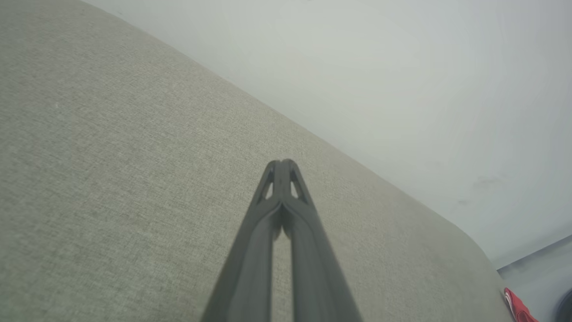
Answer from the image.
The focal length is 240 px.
Say how far the spot at pixel 438,81 is from the spot at pixel 462,306. Report lengths in cm. No need to be exact. Number only.
48

closest to cam between the spot at pixel 462,306 and the spot at pixel 179,310?
spot at pixel 179,310

Looking at this photo, what's the depth of the spot at pixel 92,258, in cm? No need to be exact. Number only.
15

Depth to the spot at pixel 438,81, please. Report lengths in cm. No need to be exact. Number only.
56

The spot at pixel 378,146 is it farther from camera than the spot at pixel 176,187? Yes or no?
Yes

